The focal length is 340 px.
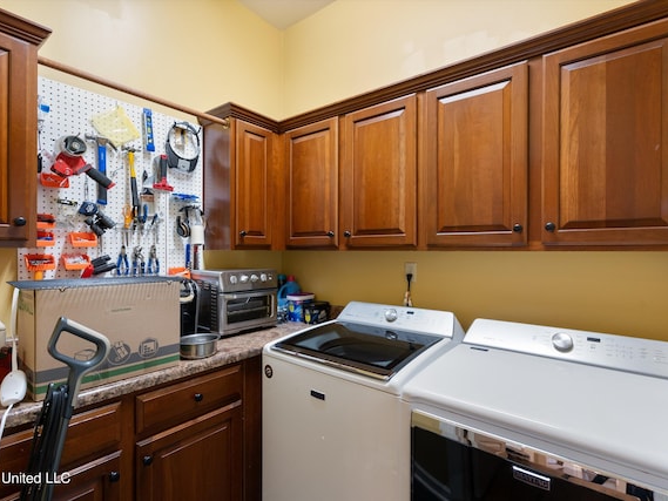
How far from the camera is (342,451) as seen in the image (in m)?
1.33

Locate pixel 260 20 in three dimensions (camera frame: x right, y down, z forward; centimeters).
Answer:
(-55, -174, 257)

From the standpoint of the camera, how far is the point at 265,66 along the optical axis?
2630 millimetres

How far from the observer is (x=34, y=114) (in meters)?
1.29

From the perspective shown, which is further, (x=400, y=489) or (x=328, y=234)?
(x=328, y=234)

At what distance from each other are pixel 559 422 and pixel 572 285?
0.88 metres

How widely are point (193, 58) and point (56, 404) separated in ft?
6.73

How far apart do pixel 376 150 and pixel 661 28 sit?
3.69 feet

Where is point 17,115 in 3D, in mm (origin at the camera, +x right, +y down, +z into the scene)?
(-1137, -486, 1250)

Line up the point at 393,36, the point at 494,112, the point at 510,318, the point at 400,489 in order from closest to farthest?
the point at 400,489 → the point at 494,112 → the point at 510,318 → the point at 393,36

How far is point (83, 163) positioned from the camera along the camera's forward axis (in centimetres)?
163

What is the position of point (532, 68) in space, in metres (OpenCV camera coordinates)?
(0.80, -0.73, 1.34)

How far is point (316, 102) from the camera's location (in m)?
2.54

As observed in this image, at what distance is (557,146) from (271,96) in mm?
2117

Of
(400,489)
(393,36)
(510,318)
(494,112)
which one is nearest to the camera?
(400,489)

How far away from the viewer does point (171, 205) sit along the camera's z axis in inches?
79.0

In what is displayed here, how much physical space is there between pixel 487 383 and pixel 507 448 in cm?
23

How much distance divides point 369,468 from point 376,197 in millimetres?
1221

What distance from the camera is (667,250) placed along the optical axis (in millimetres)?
1105

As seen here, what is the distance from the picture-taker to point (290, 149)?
86.0 inches

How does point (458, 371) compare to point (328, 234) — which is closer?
point (458, 371)

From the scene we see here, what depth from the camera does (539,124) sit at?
1.32 m

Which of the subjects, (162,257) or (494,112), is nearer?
(494,112)
